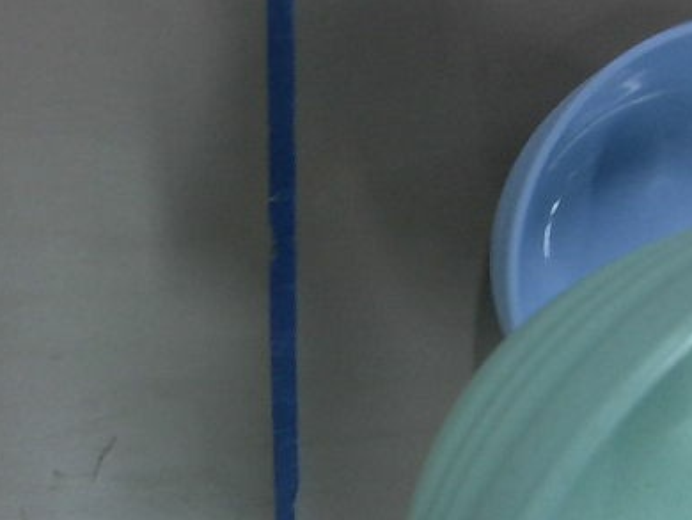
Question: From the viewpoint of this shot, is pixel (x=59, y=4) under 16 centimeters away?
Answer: nope

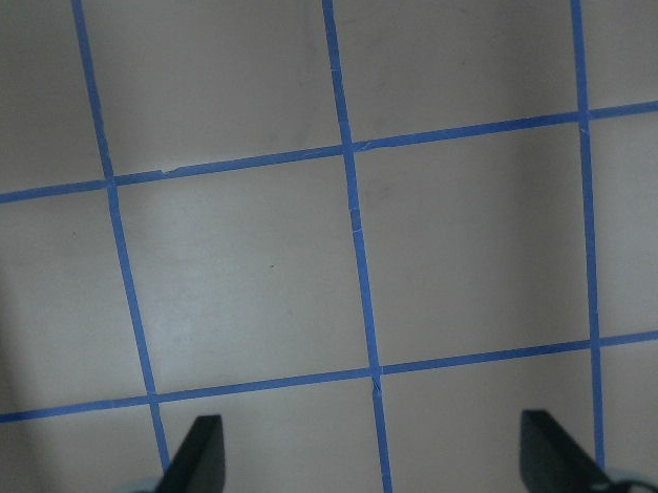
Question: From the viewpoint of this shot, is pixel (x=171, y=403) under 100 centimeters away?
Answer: yep

